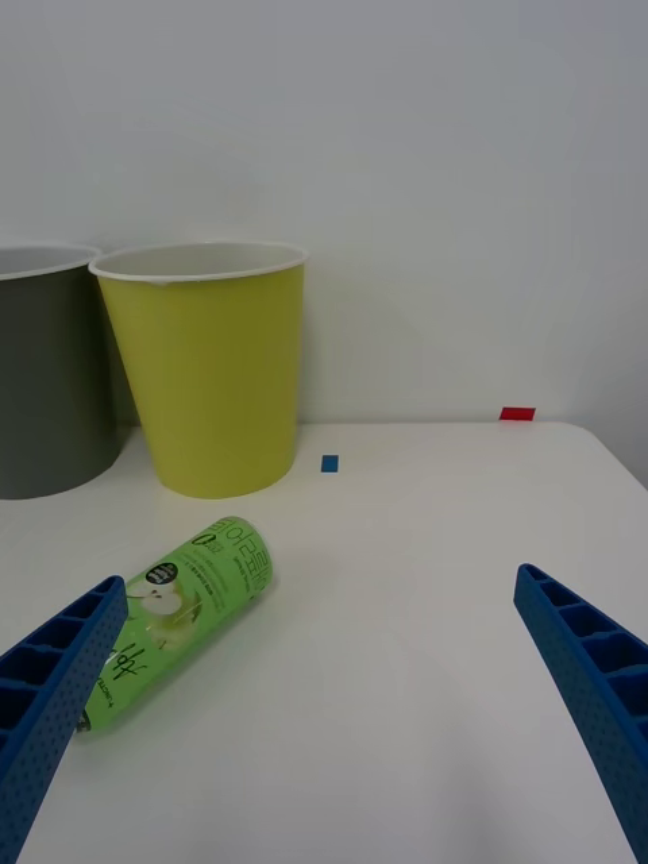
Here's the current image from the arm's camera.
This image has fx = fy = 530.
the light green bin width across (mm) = 168
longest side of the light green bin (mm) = 276
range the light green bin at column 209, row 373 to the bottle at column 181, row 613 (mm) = 211
